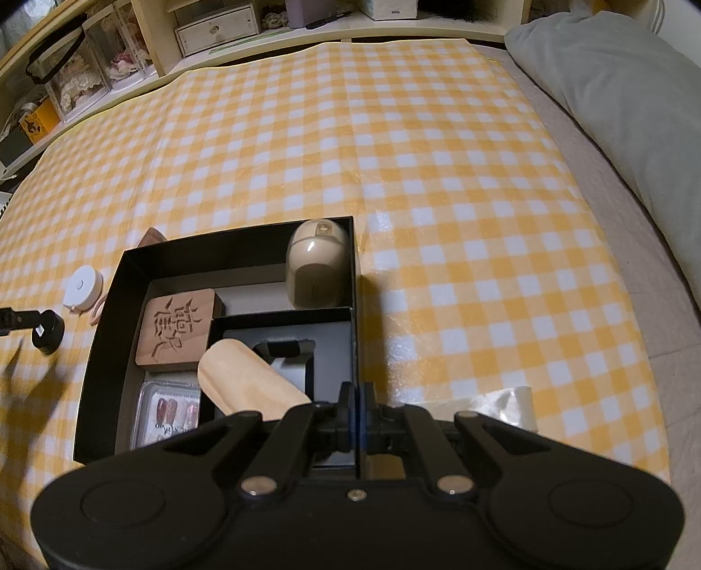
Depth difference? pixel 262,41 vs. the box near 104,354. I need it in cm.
32.1 cm.

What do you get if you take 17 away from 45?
Taking 17 away from 45 leaves 28.

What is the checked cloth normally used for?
It is normally used to cover and protect a table.

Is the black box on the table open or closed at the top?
Open at the top

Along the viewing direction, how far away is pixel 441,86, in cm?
44.8 cm.

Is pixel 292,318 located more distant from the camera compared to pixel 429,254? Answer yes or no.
No.

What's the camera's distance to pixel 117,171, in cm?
42.0 cm.

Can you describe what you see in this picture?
A black gripper is over a table with a yellow and white checked cloth, where an open black box holds a beige rounded object, a carved wooden block, a pale tan oblong piece and a small clear case.

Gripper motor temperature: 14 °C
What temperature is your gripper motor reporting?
The gripper motor is reporting 14 °C.

